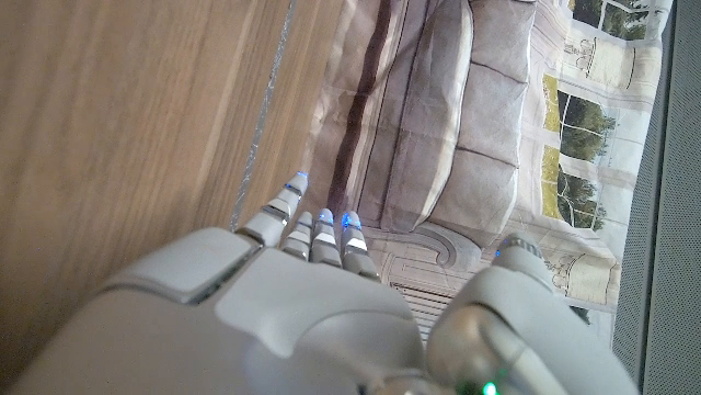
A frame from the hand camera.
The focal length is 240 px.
Query: distance camera the surface at <370, 120>
Report lengths in millimeters. No need to be exact.
Result: Roughly 523 mm.
Query: Kindly provide the distance between the surface at <624, 172> and the surface at <527, 166>. Report lengths in millimeters. No need to be exact.
Result: Roughly 308 mm.
Query: What distance is the surface at <91, 259> from the camera at (millimeters)? No need to be exact.
Result: Roughly 119 mm.
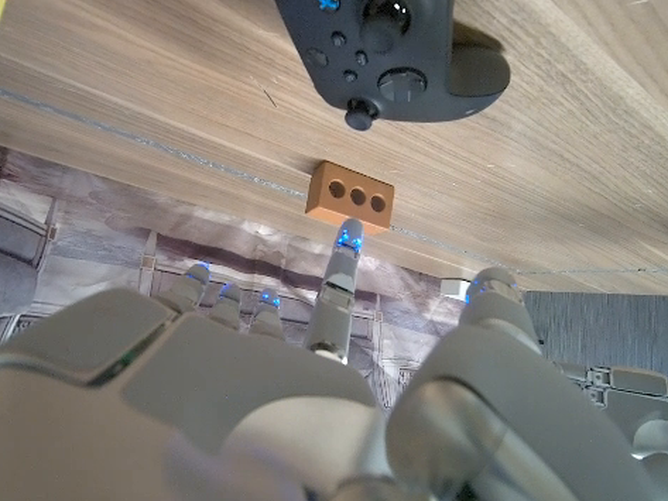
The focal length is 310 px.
Query: distance camera the surface at <579, 24>
Report lengths in millimeters. No need to be exact.
Result: Roughly 178 mm.
Query: Kindly provide the distance between the surface at <452, 113> and the surface at <579, 24>. Report lengths in millimeters. No need to be exact.
Result: Roughly 67 mm.
Query: What distance is the surface at <400, 115> from the camera at (millimeters)? No need to be exact.
Result: Roughly 193 mm.
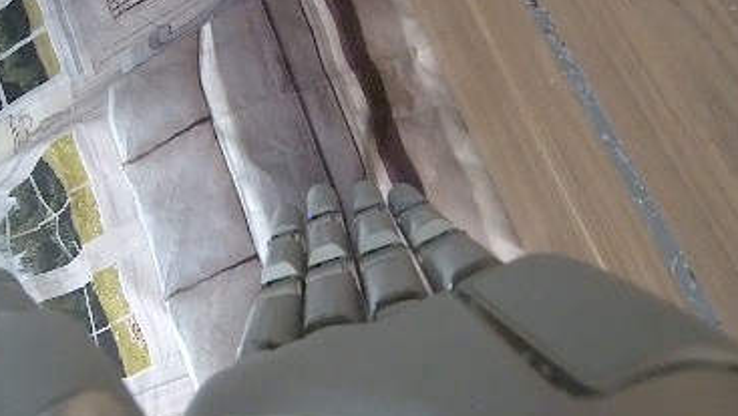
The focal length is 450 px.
Query: distance camera the surface at <95, 187>
Report lengths in millimeters. No need to be exact.
Result: Roughly 582 mm.
Query: Kindly provide the distance between the surface at <728, 147> and the surface at <43, 163>. Report lengths in millimeters. No need to be exact.
Result: Roughly 751 mm.
Query: What distance is the surface at <25, 224> from the camera at (millimeters)? No need to be exact.
Result: Roughly 653 mm.
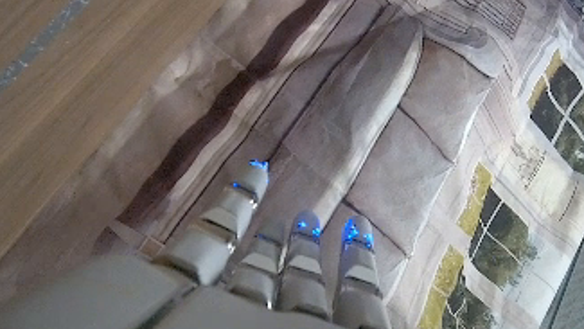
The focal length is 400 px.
Query: distance camera the surface at <566, 248>
Report lengths in millimeters. No need to be exact.
Result: Roughly 762 mm.
Query: Kindly provide the distance between the surface at <566, 248> and the surface at <471, 252>. Report lengths in millimeters. No need to be exact.
Result: Roughly 234 mm.
Query: What distance is the surface at <209, 54> from the camera at (millimeters)? No need to be exact.
Result: Roughly 661 mm.
